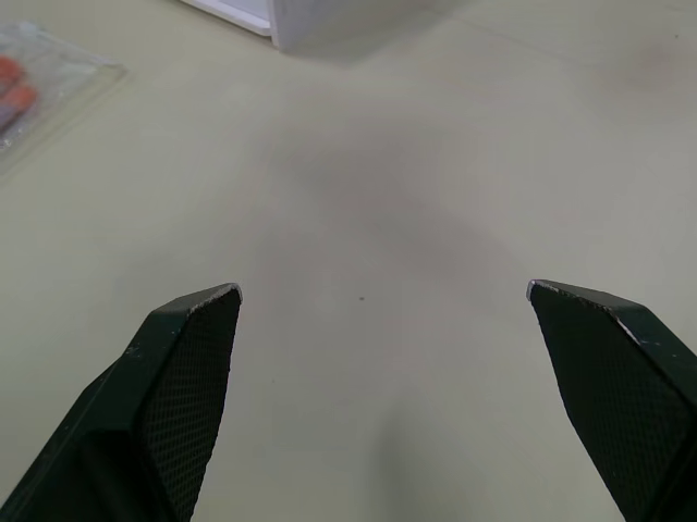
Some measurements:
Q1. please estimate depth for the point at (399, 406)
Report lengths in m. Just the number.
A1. 0.140

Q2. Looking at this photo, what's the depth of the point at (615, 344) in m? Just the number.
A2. 0.070

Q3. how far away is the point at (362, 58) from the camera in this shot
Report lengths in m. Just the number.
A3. 0.252

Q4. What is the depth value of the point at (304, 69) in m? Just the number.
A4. 0.247

